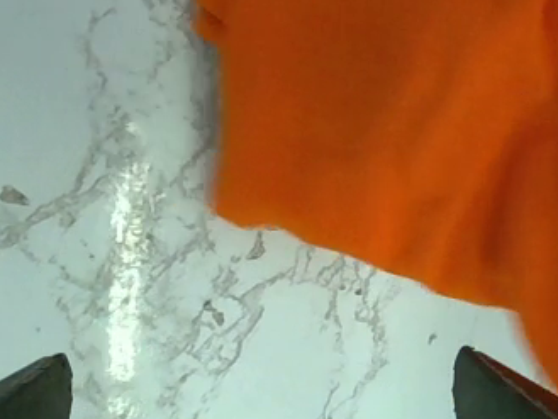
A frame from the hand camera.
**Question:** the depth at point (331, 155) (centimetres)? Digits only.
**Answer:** 25

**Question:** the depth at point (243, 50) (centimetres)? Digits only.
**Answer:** 23

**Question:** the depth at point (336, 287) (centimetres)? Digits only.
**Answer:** 28

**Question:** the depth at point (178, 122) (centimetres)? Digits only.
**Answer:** 23

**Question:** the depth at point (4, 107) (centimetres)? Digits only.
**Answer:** 20

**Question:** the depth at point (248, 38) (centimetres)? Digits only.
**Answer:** 23

